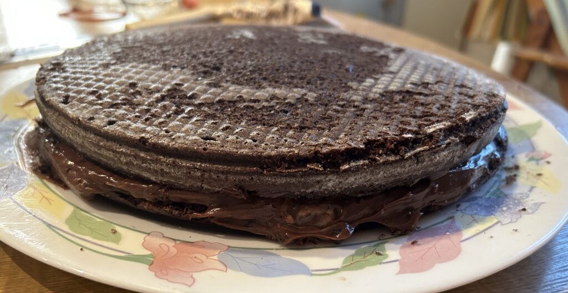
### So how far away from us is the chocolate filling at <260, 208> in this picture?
That's 26.7 centimetres.

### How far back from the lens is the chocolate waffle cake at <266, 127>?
The depth is 27.6 centimetres.

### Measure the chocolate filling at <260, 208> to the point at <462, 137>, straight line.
About 9.4 centimetres.

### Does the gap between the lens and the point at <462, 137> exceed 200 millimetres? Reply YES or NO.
YES

